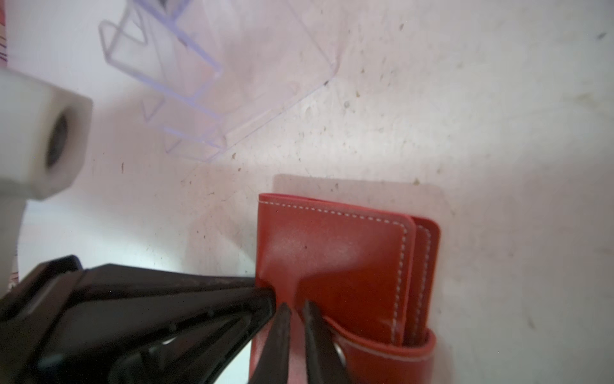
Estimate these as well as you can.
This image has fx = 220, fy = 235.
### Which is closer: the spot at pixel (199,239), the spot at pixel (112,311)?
The spot at pixel (112,311).

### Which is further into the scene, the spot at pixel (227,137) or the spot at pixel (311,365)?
The spot at pixel (227,137) is farther.

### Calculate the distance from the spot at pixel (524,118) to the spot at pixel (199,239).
Around 0.179 meters.

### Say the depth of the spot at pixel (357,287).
It's roughly 0.084 meters from the lens.

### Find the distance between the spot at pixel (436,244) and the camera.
Estimated at 0.080 meters.

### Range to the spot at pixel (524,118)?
0.072 meters from the camera.

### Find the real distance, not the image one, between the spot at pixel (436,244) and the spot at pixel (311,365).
Somewhere around 0.059 meters.

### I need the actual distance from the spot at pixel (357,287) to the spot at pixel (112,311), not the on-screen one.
About 0.090 meters apart.

